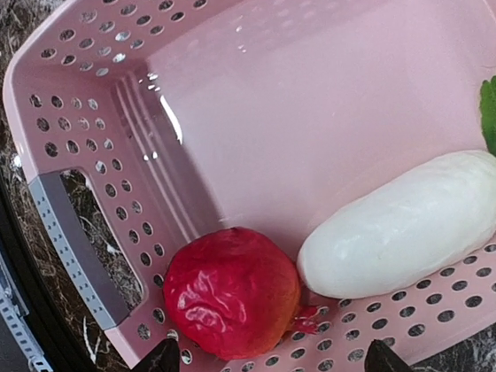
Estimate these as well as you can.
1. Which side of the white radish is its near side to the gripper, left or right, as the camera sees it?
Left.
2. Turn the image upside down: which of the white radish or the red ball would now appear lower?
The white radish.
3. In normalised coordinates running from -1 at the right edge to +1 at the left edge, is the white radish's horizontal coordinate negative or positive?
Negative.
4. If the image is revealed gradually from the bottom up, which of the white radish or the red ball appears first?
The red ball.
